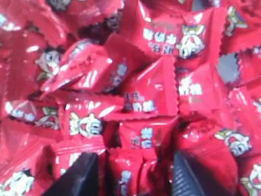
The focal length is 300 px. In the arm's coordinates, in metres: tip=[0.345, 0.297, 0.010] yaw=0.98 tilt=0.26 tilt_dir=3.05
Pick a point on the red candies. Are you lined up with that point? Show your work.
Red candies: at (133, 184)
Where the gripper would land: (135, 171)
Offset right in the picture ~ 0.001 m
Offset up in the picture ~ -0.001 m
Picture right, in the arm's axes = (cos(yaw), sin(yaw)) = (cos(0.98), sin(0.98)) = (0.557, 0.830)
Picture up, in the arm's axes = (-sin(yaw), cos(yaw)) = (-0.830, 0.557)
Move = offset right * picture right + offset up * picture up = 0.001 * (0.557, 0.830) + (-0.001) * (-0.830, 0.557) = (0.001, 0.000) m
Goal = tip + move = (0.345, 0.297) + (0.001, 0.000) = (0.346, 0.297) m
Distance to move = sqrt(0.001**2 + 0.000**2) = 0.001 m
Lined up (within 0.02 m)? 0.001 < 0.02, so yes
